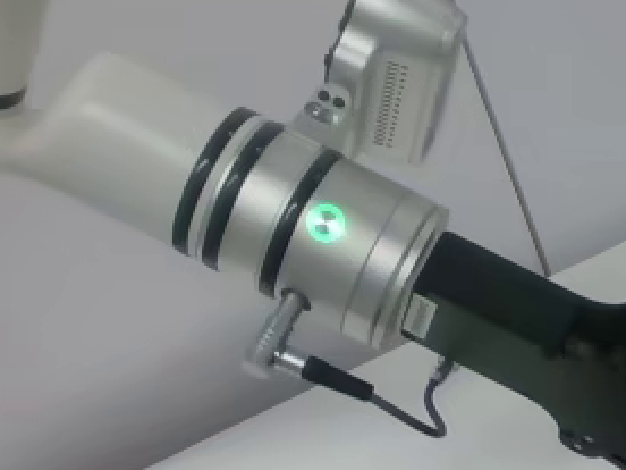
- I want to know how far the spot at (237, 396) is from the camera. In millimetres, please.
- ~880 mm
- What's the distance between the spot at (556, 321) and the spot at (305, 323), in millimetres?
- ~389 mm
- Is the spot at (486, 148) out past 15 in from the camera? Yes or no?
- yes
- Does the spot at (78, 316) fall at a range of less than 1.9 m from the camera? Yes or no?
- yes
